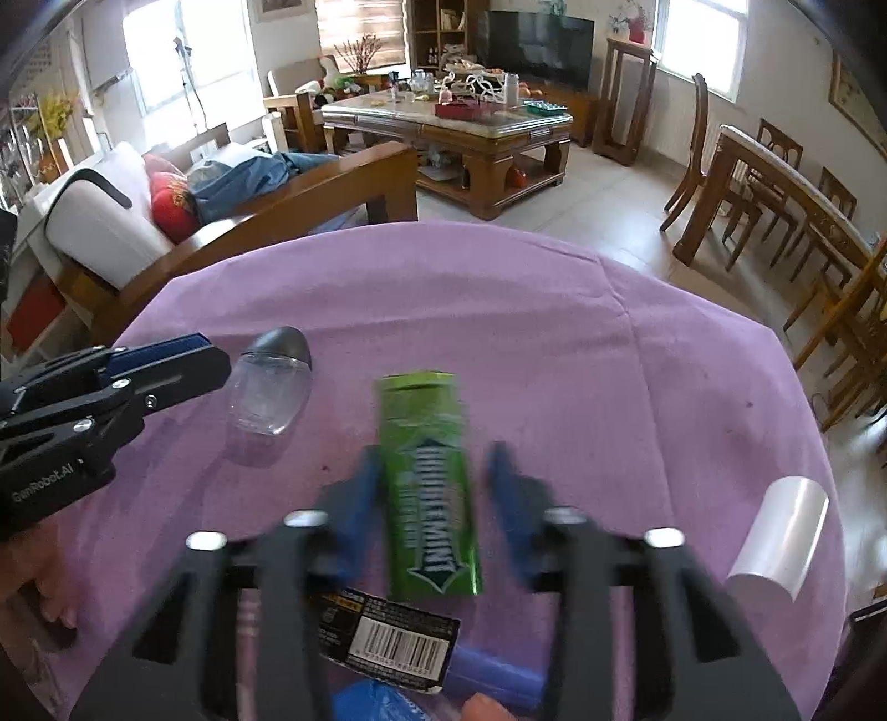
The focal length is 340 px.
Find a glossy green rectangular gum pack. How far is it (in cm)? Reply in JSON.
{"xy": [430, 488], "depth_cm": 10.0}
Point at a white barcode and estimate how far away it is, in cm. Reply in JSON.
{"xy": [388, 633], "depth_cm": 8.2}
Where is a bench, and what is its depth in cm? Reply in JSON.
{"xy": [393, 174], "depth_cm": 77.0}
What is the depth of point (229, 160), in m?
0.680
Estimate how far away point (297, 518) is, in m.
0.074
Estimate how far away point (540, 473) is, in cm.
13.2
